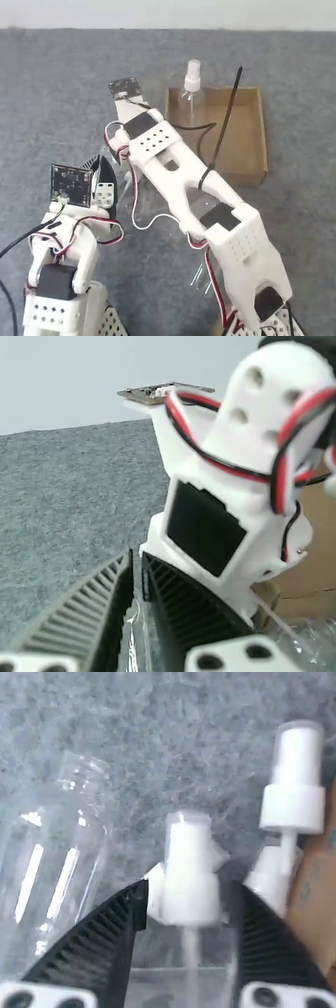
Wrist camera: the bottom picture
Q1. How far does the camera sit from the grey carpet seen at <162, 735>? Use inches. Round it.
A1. 6

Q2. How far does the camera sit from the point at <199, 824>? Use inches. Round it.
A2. 5

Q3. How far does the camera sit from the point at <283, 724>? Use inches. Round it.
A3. 5

